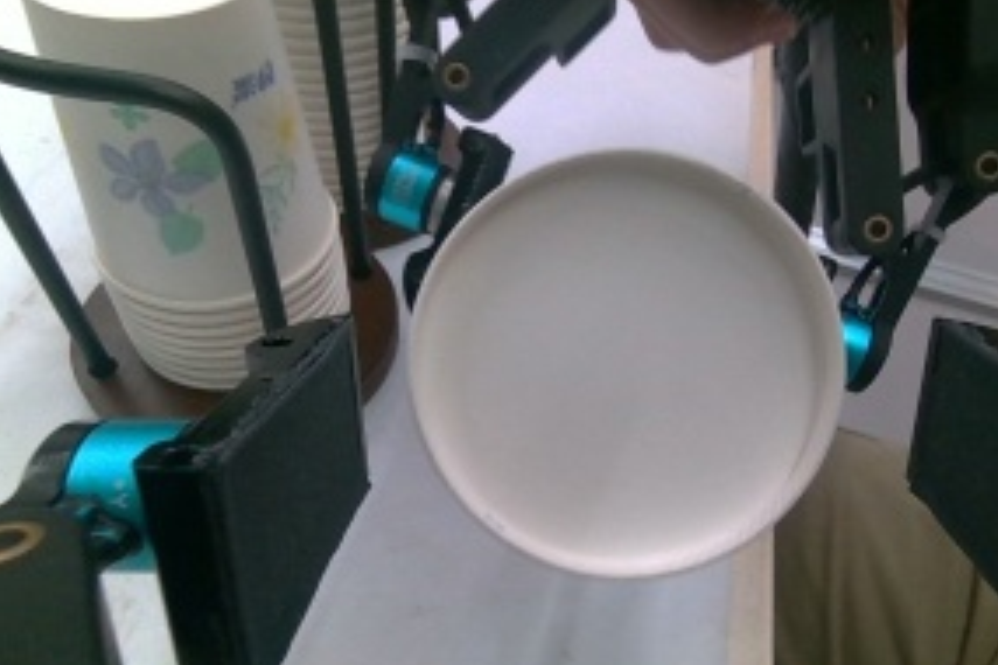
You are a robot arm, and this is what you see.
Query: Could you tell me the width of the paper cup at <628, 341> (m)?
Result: About 0.075 m.
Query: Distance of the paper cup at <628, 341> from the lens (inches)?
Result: About 5.1 in.
